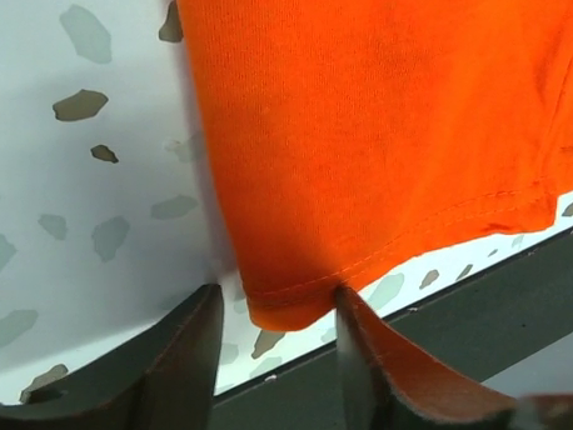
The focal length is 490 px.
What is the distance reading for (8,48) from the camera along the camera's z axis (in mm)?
88

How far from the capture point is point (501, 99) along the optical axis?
14.4 cm

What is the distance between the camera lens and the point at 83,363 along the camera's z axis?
14.6 cm

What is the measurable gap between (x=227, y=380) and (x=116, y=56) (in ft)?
0.428

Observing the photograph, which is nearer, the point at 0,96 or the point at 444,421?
the point at 444,421

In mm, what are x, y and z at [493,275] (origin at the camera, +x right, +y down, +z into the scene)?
(95, 28, 220)

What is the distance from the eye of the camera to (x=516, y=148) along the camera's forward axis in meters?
0.158

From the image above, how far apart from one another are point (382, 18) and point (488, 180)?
7.7 centimetres

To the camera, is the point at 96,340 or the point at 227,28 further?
the point at 96,340

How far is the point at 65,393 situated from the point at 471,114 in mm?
125

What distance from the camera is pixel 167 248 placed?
0.435 feet

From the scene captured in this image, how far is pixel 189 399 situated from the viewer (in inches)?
3.89

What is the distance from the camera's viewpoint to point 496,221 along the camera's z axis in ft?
0.565

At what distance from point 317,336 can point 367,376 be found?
11.4 centimetres

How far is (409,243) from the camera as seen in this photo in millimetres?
161

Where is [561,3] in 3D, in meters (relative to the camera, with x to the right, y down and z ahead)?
(0.078, -0.060, 0.134)

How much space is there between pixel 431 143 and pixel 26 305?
11.6cm

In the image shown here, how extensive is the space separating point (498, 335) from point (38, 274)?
0.231 meters

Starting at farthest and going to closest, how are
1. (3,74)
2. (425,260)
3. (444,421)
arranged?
(425,260) → (3,74) → (444,421)

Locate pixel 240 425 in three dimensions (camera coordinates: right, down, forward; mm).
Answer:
(-19, 89, 206)

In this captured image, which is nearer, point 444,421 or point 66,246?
point 444,421

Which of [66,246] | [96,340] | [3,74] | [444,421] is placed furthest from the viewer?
[96,340]

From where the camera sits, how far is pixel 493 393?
7.0 centimetres
